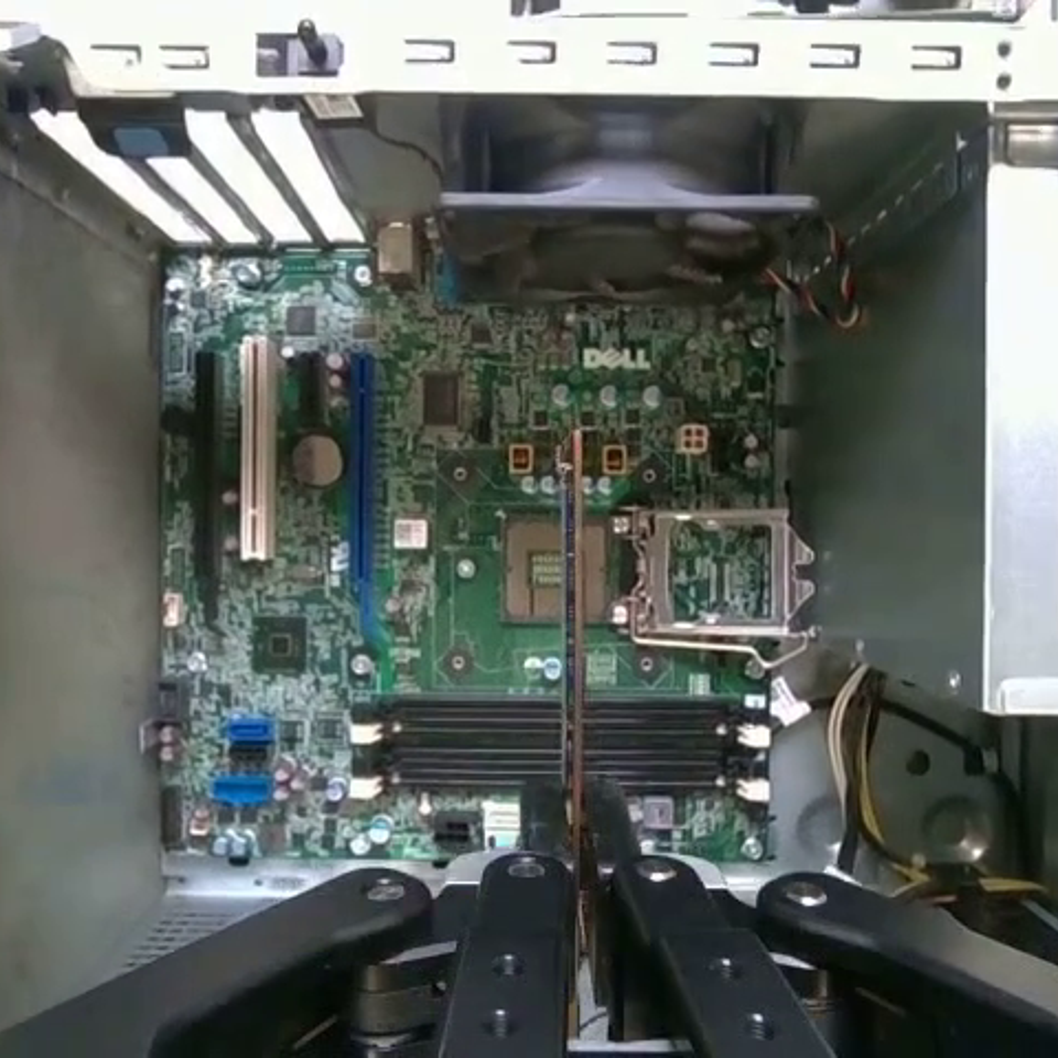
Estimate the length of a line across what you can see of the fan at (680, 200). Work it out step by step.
Physical span ≈ 8.7 cm
Edges: (441, 200), (812, 200)
Span in the image = 812 - 441 = 371 px
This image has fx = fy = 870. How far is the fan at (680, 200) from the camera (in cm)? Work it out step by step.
Distance from the camera = focal length × physical span / span in the image = 870 × 8.7 / 371 = 20.4 cm
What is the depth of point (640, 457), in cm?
34.6
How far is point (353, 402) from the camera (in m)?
0.339
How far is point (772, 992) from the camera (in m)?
0.087
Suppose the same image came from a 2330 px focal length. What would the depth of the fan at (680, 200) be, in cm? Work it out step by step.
Distance from the camera = focal length × physical span / span in the image = 2330 × 8.7 / 371 = 54.6 cm
